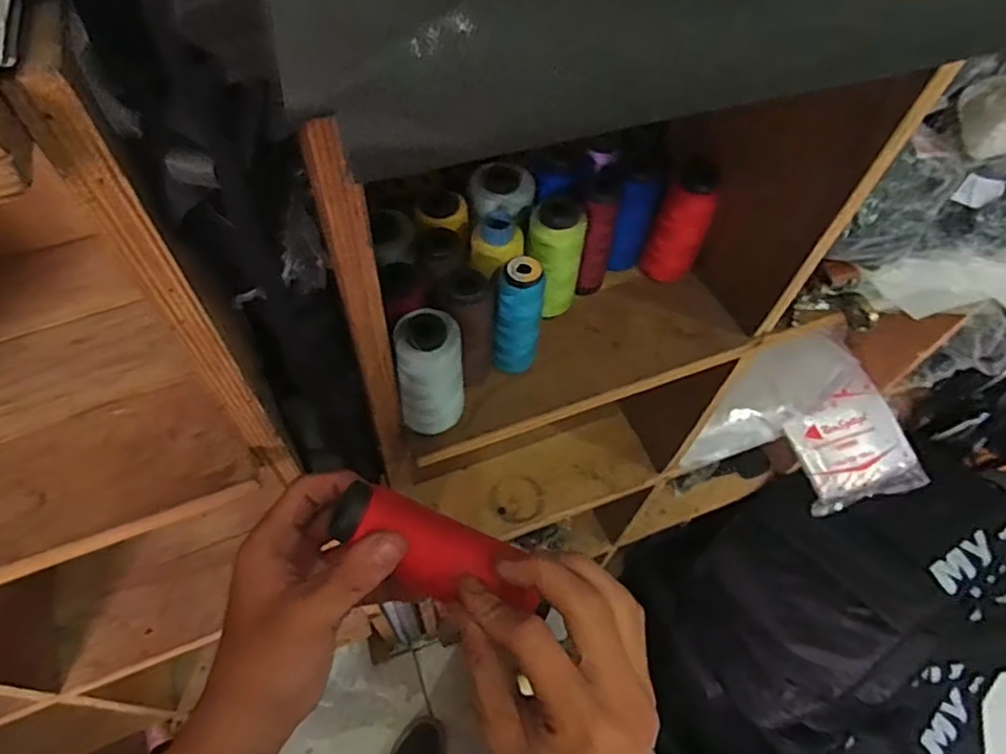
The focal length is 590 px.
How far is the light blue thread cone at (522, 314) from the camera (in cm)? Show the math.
Endpoints: (523, 255), (513, 373)
Physical span ≈ 9.4 cm
Span in the image = √((523 - 513)² + (373 - 255)²) = 118 px
Distance = focal length × physical span / span in the image = 590 × 9.4 / 118 = 47.0 cm
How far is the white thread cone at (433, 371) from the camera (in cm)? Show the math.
Endpoints: (422, 308), (438, 434)
Physical span ≈ 9.6 cm
Span in the image = √((438 - 422)² + (434 - 308)²) = 127 px
Distance = focal length × physical span / span in the image = 590 × 9.6 / 127 = 44.6 cm
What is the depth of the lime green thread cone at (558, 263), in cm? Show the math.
Endpoints: (566, 195), (544, 318)
Physical span ≈ 10.6 cm
Span in the image = √((566 - 544)² + (318 - 195)²) = 125 px
Distance = focal length × physical span / span in the image = 590 × 10.6 / 125 = 50.0 cm
